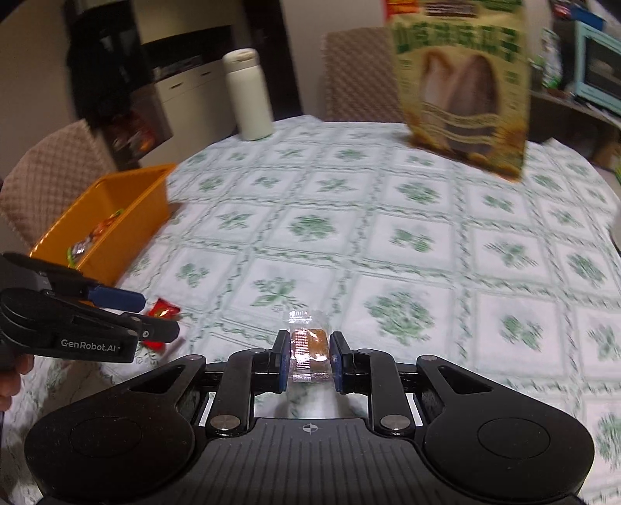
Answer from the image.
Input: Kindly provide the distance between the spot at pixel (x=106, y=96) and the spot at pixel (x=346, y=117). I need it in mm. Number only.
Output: 1750
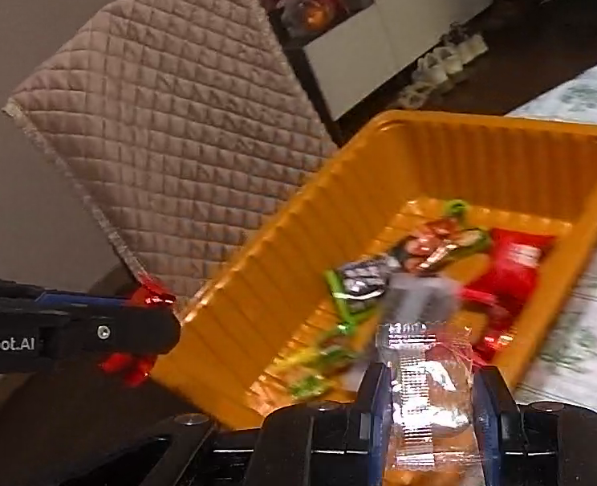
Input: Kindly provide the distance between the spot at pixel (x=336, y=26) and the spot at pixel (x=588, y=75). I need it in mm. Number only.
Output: 1741
